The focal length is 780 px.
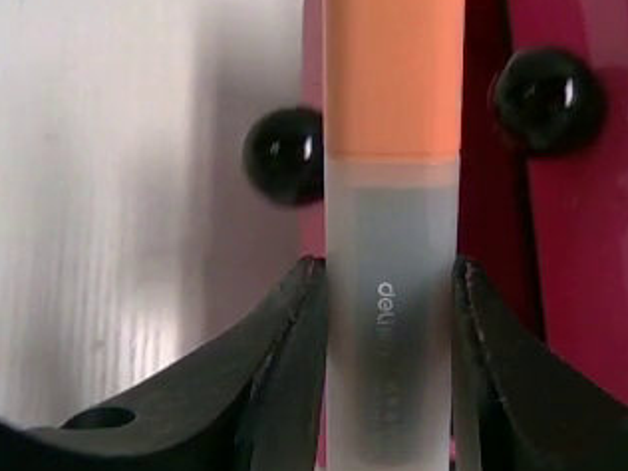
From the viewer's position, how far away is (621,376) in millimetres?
175

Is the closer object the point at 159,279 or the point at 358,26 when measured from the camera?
the point at 358,26

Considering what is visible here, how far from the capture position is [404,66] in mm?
126

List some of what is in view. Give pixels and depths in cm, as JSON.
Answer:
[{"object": "highlighter", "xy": [394, 181], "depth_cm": 13.0}]

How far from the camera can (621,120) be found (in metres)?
0.187

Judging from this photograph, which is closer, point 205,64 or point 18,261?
point 18,261

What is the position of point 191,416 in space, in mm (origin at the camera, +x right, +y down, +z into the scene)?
(-12, 18, 79)

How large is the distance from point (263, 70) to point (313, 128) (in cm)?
13.3

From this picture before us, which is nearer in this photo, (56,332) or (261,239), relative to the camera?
(56,332)

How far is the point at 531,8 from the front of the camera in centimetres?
22.8

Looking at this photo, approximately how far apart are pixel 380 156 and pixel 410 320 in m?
0.030

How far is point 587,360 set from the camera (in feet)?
0.609

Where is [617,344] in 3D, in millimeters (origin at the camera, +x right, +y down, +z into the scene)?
(71, 26, 177)

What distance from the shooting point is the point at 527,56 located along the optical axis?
196mm

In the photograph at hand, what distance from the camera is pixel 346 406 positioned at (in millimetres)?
142

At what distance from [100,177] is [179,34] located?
0.075m

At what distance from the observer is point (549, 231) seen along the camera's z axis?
8.09 inches

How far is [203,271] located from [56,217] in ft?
0.183
